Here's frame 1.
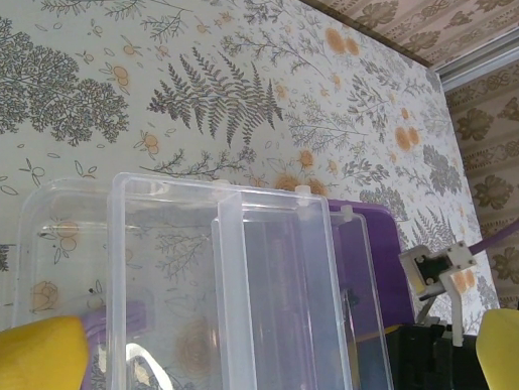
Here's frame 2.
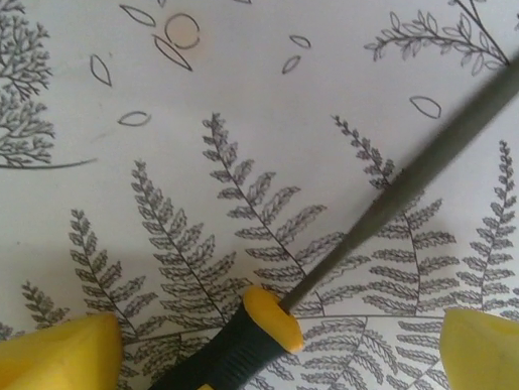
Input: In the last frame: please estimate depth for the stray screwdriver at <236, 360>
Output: Somewhere near 93 mm.
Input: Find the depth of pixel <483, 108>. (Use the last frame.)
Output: Close to 93 mm.
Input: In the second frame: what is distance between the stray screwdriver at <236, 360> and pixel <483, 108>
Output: My estimate is 85 mm.
